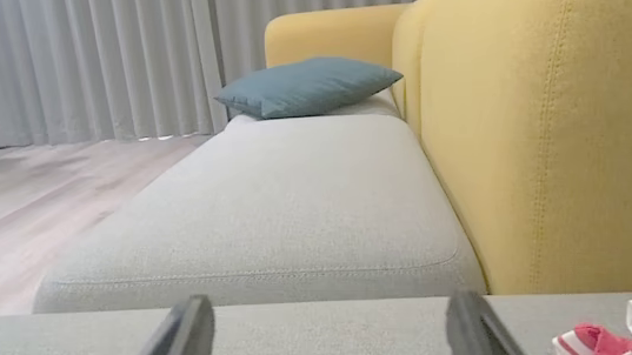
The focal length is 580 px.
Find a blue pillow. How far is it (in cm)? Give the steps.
Location: (318, 85)
Edges: (227, 106), (391, 69)
Size in the image = √((391 - 227)² + (106 - 69)²) = 168 px
Physical size ≈ 52.9 cm
Depth = focal length · physical size / size in the image = 580 · 52.9 / 168 = 182.6 cm
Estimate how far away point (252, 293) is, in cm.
66.6
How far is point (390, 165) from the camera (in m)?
1.019
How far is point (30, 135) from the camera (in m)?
3.965
